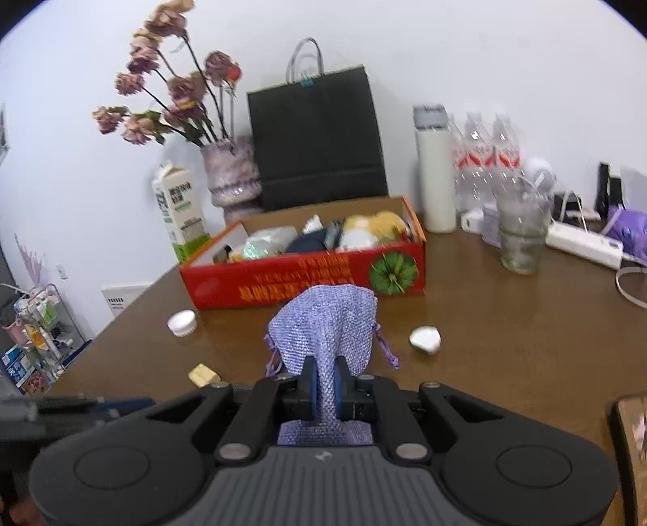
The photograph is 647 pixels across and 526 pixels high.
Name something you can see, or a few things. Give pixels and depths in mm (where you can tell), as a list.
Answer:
- white bottle [435, 166]: 460 mm
- power strip [582, 243]
- milk carton [180, 211]: 564 mm
- black paper bag [318, 138]: 517 mm
- red box [307, 279]
- purple knitted drawstring pouch [328, 324]

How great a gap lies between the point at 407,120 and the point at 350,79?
0.556 feet

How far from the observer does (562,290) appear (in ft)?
0.983

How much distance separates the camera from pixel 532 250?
33.3 cm

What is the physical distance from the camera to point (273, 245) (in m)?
0.471

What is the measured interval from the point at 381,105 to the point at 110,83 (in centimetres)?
84.3

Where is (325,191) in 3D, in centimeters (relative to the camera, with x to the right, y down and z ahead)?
(0.0, -19.5, 56.6)

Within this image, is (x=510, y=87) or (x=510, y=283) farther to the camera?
(x=510, y=87)

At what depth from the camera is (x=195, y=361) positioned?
0.319 m

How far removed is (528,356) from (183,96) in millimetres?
644

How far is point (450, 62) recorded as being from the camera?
0.452 metres

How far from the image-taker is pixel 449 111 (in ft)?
1.685

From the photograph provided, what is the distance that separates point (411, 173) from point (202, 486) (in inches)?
26.52

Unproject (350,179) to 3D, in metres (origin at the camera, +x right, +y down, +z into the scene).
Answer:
(0.047, -0.211, 0.542)

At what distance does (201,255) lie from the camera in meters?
0.438

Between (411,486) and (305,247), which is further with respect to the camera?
(305,247)

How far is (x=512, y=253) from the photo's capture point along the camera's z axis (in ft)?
1.163

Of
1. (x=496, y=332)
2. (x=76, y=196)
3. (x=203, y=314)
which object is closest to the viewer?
(x=496, y=332)
